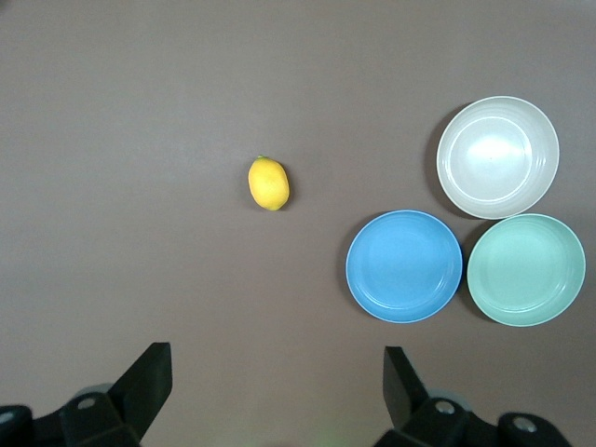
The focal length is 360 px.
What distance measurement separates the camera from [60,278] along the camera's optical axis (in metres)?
0.66

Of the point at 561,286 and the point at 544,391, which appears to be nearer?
the point at 561,286

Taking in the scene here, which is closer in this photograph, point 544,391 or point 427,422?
point 427,422

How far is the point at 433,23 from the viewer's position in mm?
582

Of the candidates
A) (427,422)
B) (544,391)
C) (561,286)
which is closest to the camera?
(427,422)

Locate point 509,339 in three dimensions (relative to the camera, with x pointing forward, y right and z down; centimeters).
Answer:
(64.9, 37.9, 20.3)

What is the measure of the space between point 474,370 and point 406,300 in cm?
19.0

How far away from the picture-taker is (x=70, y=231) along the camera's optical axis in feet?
2.13

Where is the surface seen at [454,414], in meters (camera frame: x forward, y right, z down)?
(0.101, 0.044, 0.053)

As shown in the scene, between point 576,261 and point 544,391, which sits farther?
point 544,391

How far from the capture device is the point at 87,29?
0.60 metres

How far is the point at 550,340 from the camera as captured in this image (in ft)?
2.12

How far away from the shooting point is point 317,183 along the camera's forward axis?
624mm

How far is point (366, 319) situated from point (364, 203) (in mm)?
211

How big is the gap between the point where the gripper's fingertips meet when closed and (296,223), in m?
0.47

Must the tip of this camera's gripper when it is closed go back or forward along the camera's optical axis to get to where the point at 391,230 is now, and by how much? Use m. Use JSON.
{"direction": "forward", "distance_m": 0.458}

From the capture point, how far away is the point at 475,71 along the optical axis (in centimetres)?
58.9

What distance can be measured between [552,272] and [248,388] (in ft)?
1.92

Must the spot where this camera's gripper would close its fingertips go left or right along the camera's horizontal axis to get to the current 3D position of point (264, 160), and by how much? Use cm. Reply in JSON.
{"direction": "left", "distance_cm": 4.7}

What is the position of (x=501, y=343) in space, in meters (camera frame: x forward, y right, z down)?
(0.651, 0.365, 0.210)

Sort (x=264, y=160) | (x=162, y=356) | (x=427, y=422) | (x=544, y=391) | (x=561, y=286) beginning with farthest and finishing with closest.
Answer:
(x=544, y=391)
(x=561, y=286)
(x=264, y=160)
(x=162, y=356)
(x=427, y=422)

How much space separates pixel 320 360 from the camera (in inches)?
26.30

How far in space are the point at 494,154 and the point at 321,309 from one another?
0.40 metres

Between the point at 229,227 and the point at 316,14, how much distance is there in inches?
15.09

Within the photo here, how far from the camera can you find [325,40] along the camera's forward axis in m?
0.59

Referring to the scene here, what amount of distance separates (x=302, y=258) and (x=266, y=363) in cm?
21.2

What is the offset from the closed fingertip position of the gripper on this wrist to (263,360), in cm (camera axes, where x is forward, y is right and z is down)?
(50.8, -6.0, 18.7)
